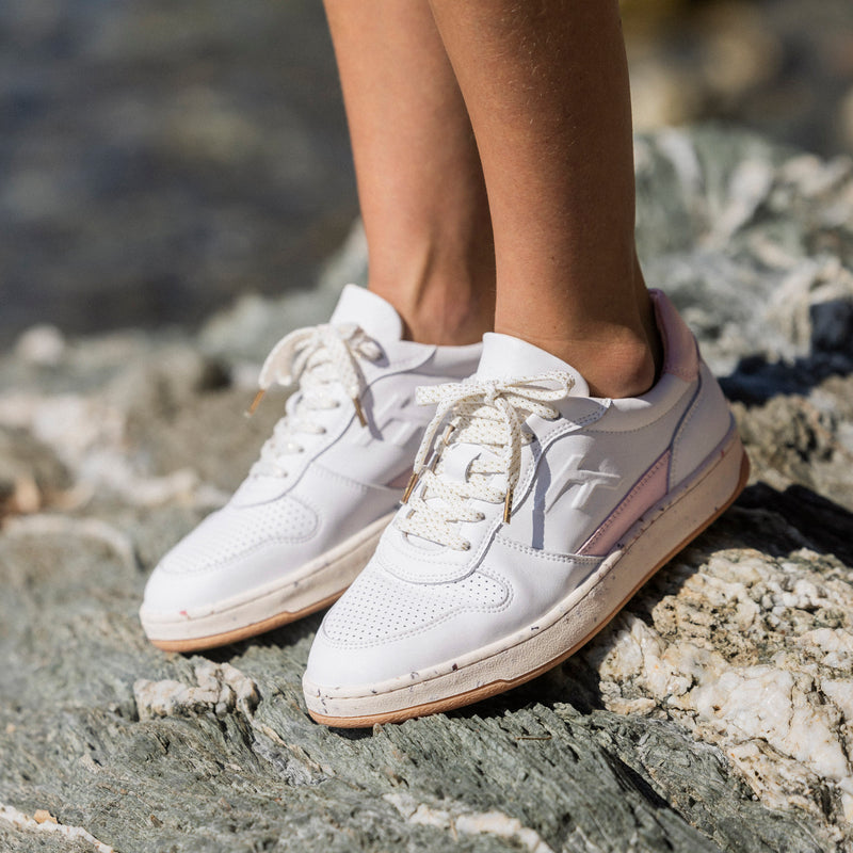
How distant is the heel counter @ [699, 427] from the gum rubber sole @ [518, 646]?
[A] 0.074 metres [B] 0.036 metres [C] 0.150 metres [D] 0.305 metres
C

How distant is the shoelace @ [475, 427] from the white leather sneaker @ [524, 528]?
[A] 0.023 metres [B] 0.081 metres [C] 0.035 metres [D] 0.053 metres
D

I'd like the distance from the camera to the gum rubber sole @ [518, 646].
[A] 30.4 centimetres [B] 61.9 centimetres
B

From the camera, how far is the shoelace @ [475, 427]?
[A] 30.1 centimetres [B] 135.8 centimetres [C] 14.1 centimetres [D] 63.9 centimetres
D

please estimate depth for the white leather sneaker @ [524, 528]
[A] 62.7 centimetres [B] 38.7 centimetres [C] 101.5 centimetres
A

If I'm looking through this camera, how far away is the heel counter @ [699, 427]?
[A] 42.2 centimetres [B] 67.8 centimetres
B

